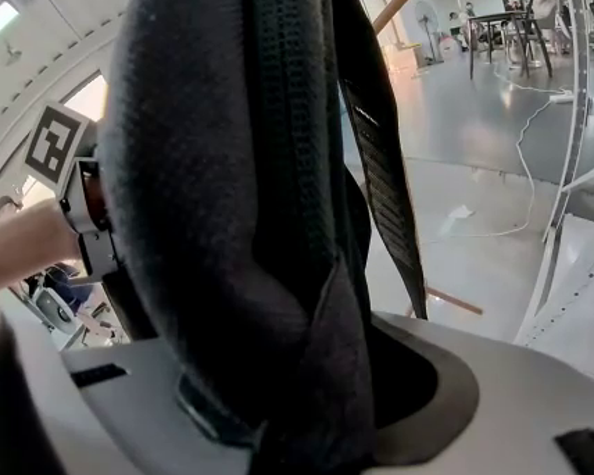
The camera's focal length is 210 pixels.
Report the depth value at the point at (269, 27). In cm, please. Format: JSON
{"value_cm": 4.7}
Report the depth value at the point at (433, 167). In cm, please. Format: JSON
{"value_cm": 94.6}
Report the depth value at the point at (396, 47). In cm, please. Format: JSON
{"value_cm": 315.3}
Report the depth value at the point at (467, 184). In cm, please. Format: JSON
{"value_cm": 82.2}
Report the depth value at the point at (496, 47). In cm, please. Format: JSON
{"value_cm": 160.4}
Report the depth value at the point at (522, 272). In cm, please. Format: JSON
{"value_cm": 58.1}
